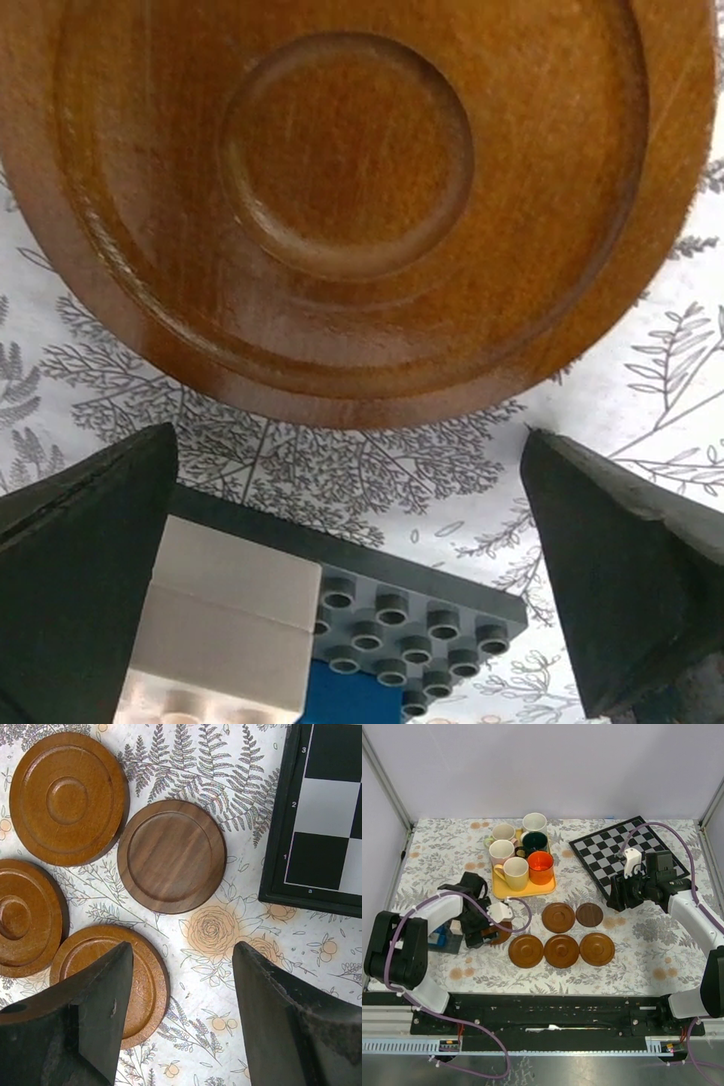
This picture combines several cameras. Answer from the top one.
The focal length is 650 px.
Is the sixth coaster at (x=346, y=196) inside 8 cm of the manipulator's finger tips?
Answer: Yes
